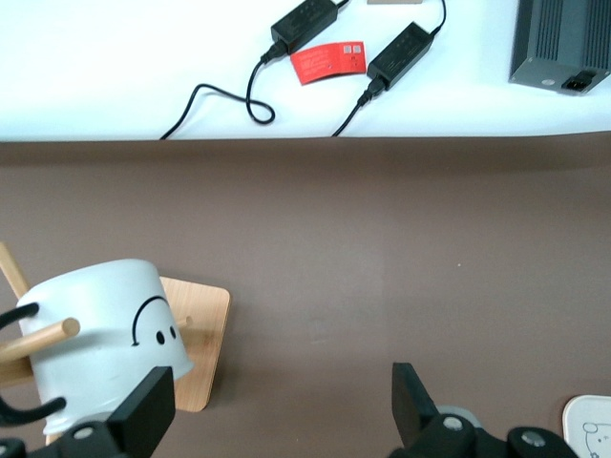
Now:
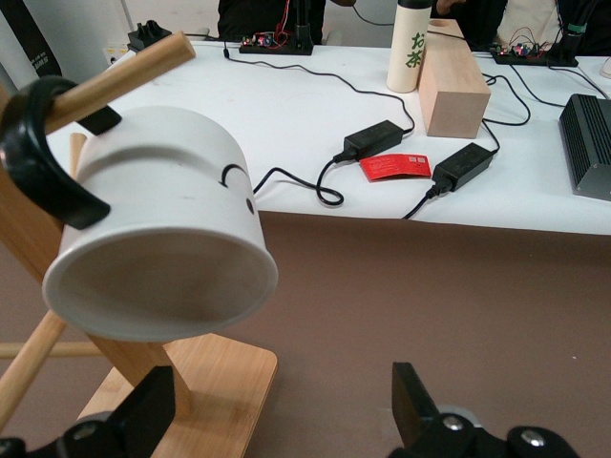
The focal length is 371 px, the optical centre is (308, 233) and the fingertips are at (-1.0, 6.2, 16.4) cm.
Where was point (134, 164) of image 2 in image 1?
[66, 359]
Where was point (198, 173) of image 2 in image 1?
[114, 348]
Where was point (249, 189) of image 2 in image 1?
[157, 313]
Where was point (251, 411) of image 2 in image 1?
[216, 336]
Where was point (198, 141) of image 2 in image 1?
[106, 312]
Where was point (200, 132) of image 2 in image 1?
[105, 298]
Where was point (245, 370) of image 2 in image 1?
[207, 306]
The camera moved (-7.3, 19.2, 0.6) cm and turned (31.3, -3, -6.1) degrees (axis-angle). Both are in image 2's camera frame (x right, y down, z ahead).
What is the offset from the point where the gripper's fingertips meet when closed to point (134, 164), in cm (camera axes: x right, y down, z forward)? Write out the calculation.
In image 1: (66, 359)
Lens distortion: small
Corrected for the turn = (66, 359) rotated by (-31.3, 3, 6.1) degrees = (-31, 616)
Shift in y = 616 - 164 = 452 px
Pixels from centre = 616 - 233 = 383 px
Depth = (focal length * move down - pixels from centre * move ahead) / shift = (371 * 19.2 - 383 * 0.6) / 452 = (7123.2 - 229.8) / 452 = 6893.4 / 452 = 15.3 cm
Right of the camera = (x - centre x) * depth / focal length = (134 - 308) * 15.3 / 371 = -7.2 cm
Down from the camera = (y - centre y) * depth / focal length = (164 - 233) * 15.3 / 371 = -2.8 cm
From the fingertips = (right, down, depth) - fingertips = (-7.2, -2.8, 15.3) - (-1.0, 6.2, 16.4) = (-6.2, -9.0, -1.1) cm
Is that point where the fingertips would close? no
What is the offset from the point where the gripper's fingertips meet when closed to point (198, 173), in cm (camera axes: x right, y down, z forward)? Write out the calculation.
In image 1: (114, 348)
Lens distortion: small
Corrected for the turn = (114, 348) rotated by (-31.3, 3, 6.1) degrees = (38, 606)
Shift in y = 606 - 173 = 433 px
Pixels from centre = 606 - 233 = 373 px
Depth = (focal length * move down - pixels from centre * move ahead) / shift = (371 * 19.2 - 373 * 0.6) / 433 = (7123.2 - 223.8) / 433 = 6899.4 / 433 = 15.9 cm
Right of the camera = (x - centre x) * depth / focal length = (198 - 308) * 15.9 / 371 = -4.7 cm
Down from the camera = (y - centre y) * depth / focal length = (173 - 233) * 15.9 / 371 = -2.6 cm
From the fingertips = (right, down, depth) - fingertips = (-4.7, -2.6, 15.9) - (-1.0, 6.2, 16.4) = (-3.7, -8.8, -0.5) cm
Is that point where the fingertips would close? no
